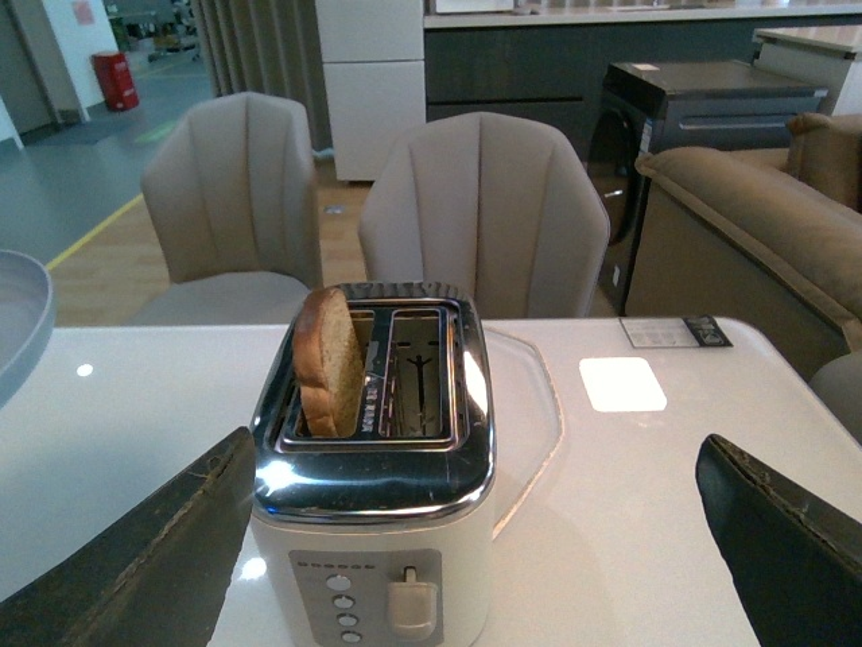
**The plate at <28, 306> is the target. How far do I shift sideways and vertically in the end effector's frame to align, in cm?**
The in-plane displacement from the gripper axis to the plate at <28, 306> amounts to 26.6 cm to the left and 8.8 cm down.

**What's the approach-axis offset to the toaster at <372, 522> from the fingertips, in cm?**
11.2 cm along the approach axis.

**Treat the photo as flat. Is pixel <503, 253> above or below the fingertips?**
Pixel <503, 253> appears above the fingertips in the photo.

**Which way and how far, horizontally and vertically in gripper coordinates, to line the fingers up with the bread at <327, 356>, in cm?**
The alignment correction needed for the bread at <327, 356> in gripper coordinates is 7.5 cm to the left and 11.9 cm down.

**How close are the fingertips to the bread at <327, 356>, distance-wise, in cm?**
About 25.8 cm straight-line.

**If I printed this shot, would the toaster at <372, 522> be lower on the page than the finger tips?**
Yes.

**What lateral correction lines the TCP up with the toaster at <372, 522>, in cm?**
3.8 cm to the left, roughly.

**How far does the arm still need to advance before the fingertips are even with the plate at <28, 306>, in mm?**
Around 225 mm to go.

